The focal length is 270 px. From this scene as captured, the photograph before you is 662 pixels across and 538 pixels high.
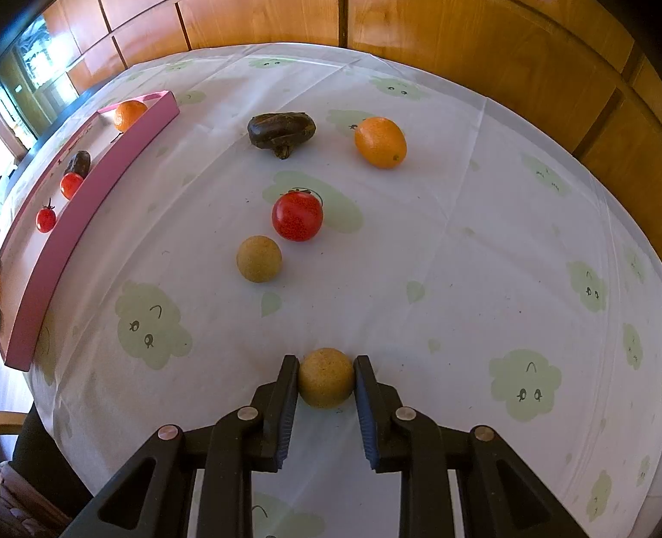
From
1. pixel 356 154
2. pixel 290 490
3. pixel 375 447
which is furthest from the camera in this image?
pixel 356 154

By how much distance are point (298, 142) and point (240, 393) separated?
0.525ft

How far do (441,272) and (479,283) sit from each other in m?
0.026

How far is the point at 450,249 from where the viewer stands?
150mm

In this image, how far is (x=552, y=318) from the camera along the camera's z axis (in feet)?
0.433

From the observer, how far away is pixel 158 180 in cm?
17.1

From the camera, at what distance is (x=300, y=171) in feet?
0.569

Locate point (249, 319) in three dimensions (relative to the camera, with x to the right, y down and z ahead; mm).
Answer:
(-42, 25, 129)

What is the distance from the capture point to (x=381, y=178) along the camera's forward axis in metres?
0.172

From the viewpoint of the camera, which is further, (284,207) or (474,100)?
(474,100)

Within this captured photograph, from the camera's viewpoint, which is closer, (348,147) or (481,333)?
(481,333)

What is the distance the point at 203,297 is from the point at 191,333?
0.069 feet

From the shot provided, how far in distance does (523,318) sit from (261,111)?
10.33 inches

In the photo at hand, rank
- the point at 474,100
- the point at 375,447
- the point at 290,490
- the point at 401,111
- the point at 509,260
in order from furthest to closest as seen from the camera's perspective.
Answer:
the point at 474,100
the point at 401,111
the point at 509,260
the point at 290,490
the point at 375,447

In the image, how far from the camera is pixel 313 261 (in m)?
0.144

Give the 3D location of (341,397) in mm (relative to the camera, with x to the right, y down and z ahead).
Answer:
(5, 54, 102)

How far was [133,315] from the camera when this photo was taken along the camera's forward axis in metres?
0.126

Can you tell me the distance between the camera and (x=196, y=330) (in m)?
0.125

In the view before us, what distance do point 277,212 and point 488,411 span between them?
15.8 centimetres

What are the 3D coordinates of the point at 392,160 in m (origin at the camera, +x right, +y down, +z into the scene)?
(0.041, -0.073, 0.163)

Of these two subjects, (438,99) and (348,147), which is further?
(438,99)

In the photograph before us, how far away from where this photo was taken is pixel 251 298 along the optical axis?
13.4 centimetres

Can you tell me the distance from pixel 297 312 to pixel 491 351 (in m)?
0.110
